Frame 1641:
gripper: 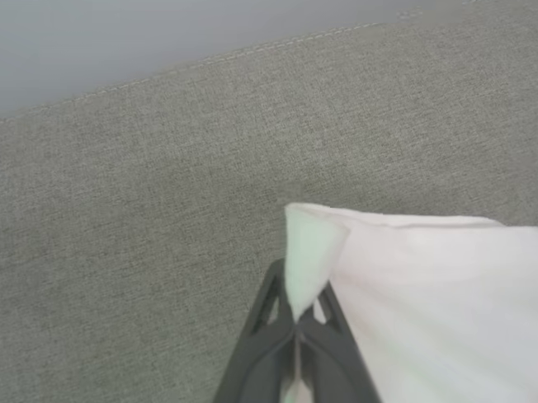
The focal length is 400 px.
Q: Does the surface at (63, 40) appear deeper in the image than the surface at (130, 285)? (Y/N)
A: Y
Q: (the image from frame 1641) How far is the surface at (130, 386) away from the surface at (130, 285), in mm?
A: Around 45 mm.
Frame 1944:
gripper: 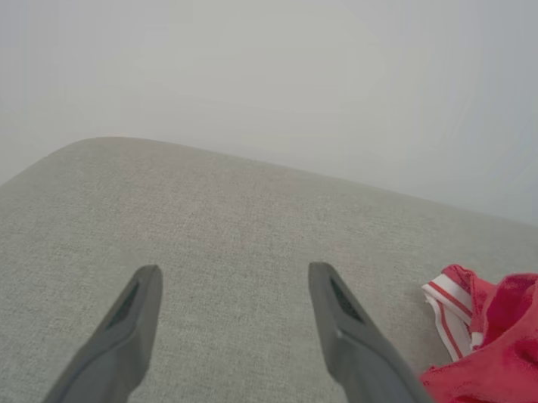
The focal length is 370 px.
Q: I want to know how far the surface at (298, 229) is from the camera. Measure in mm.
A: Maybe 345 mm.
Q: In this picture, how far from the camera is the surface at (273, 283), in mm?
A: Roughly 277 mm.
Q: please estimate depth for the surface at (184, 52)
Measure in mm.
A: Roughly 643 mm.
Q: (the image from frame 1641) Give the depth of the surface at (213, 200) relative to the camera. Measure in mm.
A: It's about 205 mm away.
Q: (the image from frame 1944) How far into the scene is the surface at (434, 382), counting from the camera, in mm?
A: 195 mm, roughly.
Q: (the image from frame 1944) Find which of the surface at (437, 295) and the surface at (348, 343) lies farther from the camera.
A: The surface at (437, 295) is further away.
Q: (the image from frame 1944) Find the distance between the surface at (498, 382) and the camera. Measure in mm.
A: Looks like 191 mm.
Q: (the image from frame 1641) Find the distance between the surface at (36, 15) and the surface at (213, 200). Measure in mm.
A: That's roughly 297 mm.
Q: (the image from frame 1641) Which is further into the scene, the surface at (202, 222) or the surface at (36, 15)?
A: The surface at (36, 15) is the more distant one.
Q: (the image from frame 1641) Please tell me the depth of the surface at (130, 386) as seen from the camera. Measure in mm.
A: Approximately 176 mm.
